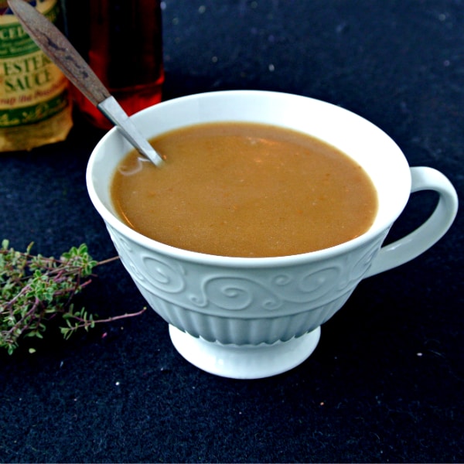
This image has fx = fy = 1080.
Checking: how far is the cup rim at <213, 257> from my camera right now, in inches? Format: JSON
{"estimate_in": 12.4}
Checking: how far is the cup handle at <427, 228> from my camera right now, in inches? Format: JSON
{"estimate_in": 14.7}
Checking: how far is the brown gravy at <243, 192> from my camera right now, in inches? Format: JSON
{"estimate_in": 14.4}
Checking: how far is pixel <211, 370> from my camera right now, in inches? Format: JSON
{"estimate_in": 14.7}
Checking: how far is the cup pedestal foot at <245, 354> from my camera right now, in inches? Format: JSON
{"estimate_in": 14.7}
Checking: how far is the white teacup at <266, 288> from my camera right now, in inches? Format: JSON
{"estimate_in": 12.8}
